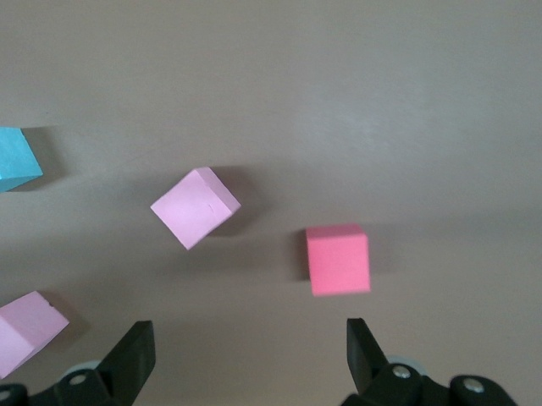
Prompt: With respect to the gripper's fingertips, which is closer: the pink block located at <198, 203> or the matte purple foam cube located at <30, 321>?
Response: The pink block.

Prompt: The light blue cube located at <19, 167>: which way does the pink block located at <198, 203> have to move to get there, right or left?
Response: Left.

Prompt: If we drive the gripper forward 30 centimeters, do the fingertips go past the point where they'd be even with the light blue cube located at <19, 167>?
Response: Yes.

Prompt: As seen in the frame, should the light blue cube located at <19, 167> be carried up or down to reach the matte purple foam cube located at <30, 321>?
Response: Down.

